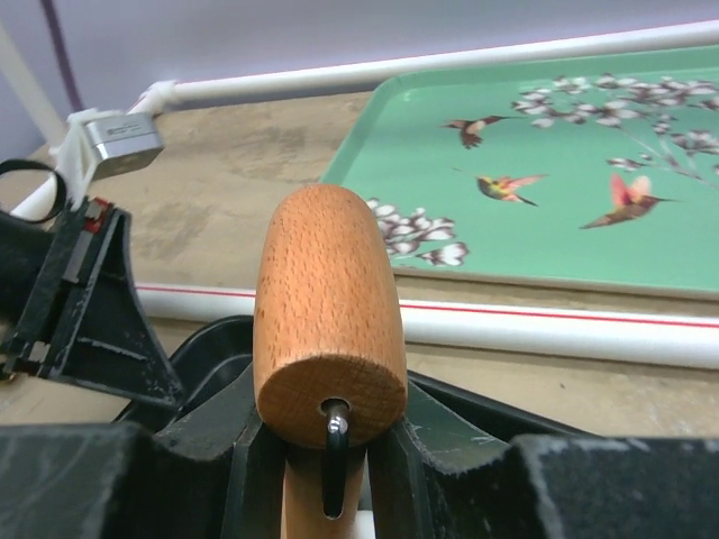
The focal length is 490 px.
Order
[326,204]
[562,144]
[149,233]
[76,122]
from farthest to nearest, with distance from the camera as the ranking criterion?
[149,233] > [562,144] > [76,122] > [326,204]

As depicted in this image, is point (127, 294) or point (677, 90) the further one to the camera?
point (677, 90)

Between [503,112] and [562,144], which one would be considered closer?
[562,144]

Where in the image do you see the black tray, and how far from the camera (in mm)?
[214, 344], 314 mm

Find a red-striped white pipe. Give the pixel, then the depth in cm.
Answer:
[580, 331], 25.6 cm

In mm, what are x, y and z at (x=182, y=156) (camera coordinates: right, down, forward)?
(-208, -132, 564)

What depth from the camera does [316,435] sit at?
0.293 feet

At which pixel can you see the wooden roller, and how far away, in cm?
[328,303], 8.8 cm

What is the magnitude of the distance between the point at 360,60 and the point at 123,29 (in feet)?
1.097

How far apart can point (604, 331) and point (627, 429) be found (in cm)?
4.8

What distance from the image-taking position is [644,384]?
25.5 cm

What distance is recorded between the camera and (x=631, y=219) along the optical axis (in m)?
0.336

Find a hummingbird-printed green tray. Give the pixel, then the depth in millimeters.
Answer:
[706,243], 309 millimeters

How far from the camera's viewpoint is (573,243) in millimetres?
332

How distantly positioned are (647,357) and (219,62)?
2.009 feet

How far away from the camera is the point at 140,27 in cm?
64.0

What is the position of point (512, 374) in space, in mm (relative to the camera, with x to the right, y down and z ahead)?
(85, 58, 273)

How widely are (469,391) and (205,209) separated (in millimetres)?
315

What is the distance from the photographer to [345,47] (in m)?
0.591

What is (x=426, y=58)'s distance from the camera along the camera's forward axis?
0.555 m

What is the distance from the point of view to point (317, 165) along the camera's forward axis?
0.484 m
